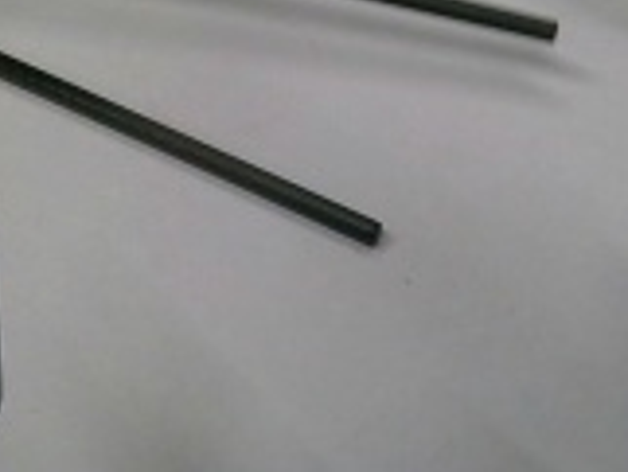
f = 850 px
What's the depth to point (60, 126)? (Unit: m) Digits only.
0.181
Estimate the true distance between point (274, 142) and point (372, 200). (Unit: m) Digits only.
0.025
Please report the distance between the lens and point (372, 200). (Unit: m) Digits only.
0.161
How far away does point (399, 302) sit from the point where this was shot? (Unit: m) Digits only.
0.147
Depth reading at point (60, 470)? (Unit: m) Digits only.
0.135
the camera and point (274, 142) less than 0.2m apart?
Yes.
